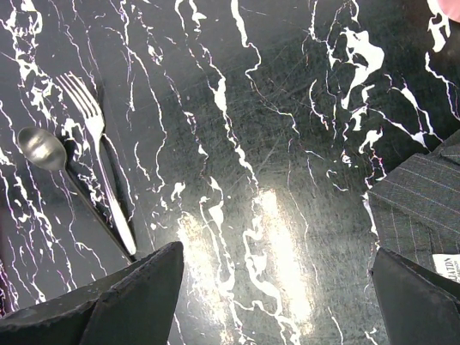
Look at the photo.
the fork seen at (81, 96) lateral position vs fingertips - 20.5 cm to the left
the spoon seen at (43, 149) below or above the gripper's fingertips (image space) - above
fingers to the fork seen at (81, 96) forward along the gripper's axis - 23.7 cm
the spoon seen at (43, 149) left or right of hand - left
